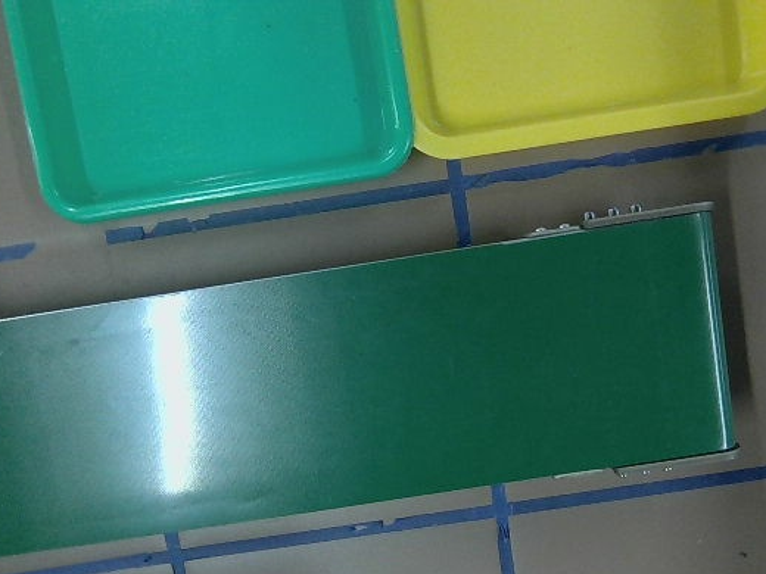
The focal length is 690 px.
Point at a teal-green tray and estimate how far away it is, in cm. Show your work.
Pixel: (162, 103)
Edge pixels: (25, 114), (401, 55)
Size in pixels = √((401 − 25)² + (114 − 55)²) = 381 px
Actual size ≈ 25.0 cm
Distance from the camera = focal length × actual size / size in pixels = 690 × 25.0 / 381 = 45.3 cm
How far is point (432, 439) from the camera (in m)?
0.426
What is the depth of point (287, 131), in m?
0.468
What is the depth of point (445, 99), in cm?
46.9
